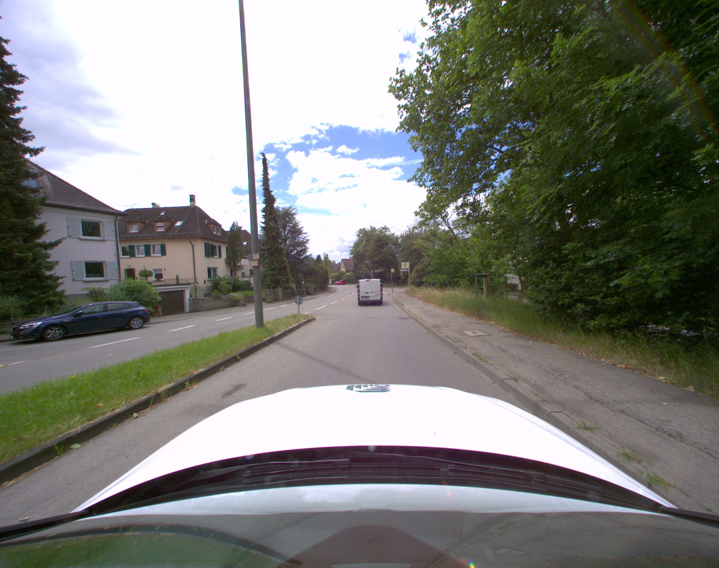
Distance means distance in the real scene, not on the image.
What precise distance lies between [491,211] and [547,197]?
16.5 feet

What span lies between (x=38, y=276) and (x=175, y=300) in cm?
984

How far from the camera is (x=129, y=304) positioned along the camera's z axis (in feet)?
43.3

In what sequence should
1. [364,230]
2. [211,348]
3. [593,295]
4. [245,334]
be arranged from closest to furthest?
[593,295]
[211,348]
[245,334]
[364,230]

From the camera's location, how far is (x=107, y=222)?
1922 centimetres

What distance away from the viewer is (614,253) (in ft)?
15.0

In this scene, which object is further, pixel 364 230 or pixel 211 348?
pixel 364 230

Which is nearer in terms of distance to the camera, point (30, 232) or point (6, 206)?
point (6, 206)

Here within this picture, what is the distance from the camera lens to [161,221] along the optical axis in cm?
3125

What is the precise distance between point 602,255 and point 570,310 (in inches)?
54.3

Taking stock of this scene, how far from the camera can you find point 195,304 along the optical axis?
81.3 feet

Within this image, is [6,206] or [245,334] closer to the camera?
[245,334]

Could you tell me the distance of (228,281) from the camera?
30.3m

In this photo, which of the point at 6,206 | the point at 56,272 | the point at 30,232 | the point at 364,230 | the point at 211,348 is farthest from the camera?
the point at 364,230

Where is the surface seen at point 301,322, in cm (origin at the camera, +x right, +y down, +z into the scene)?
(-246, 155, 1048)

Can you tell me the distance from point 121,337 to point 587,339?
14.7 meters

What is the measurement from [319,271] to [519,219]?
41.2 metres

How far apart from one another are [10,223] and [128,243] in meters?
19.6

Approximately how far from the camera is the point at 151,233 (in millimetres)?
30729

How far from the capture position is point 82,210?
1790 cm

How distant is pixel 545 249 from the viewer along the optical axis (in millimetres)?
6670

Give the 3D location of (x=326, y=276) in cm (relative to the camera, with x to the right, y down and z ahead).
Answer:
(-676, -110, 4730)

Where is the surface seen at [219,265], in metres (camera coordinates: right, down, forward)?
(-18.59, -2.14, 34.44)
